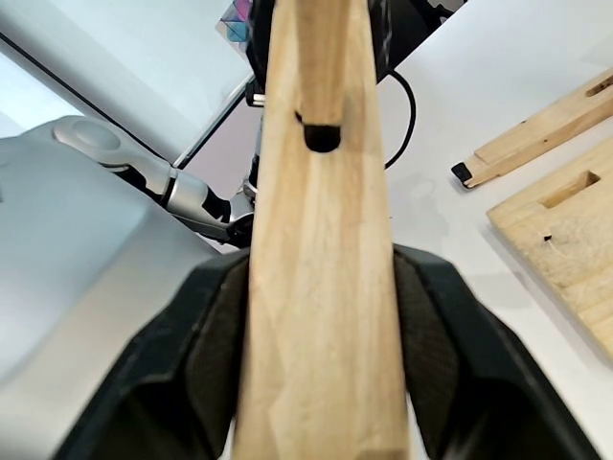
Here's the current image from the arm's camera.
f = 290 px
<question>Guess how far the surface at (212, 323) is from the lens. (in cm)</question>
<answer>6.0 cm</answer>
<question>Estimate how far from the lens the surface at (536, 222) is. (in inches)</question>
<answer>8.2 in</answer>
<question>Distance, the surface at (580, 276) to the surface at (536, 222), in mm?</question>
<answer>52 mm</answer>
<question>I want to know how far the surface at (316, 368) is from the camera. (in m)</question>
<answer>0.071 m</answer>
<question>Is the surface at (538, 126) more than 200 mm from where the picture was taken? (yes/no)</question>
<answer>Yes</answer>
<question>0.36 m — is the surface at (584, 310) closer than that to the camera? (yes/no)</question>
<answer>Yes</answer>
